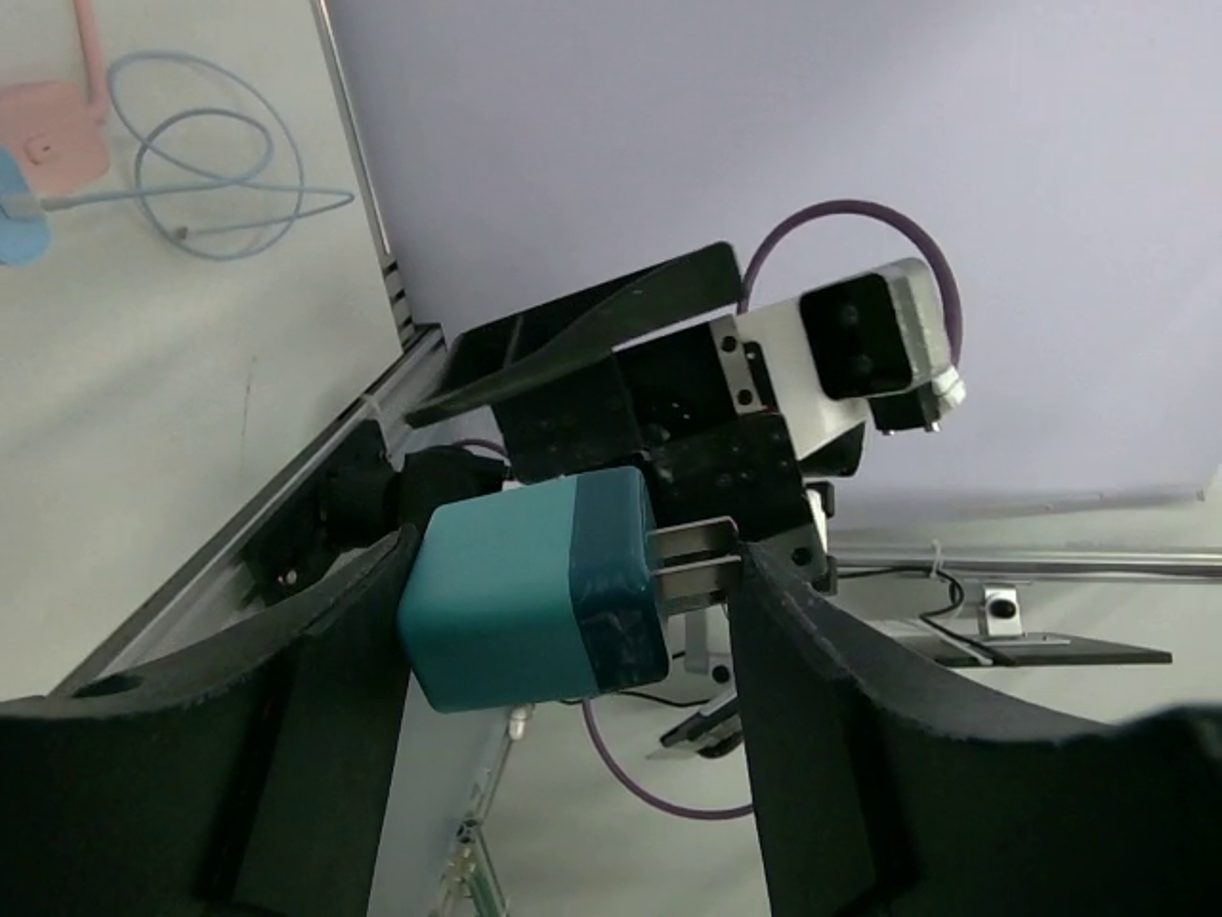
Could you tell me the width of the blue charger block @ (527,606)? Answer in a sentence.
My estimate is 1.7 in.
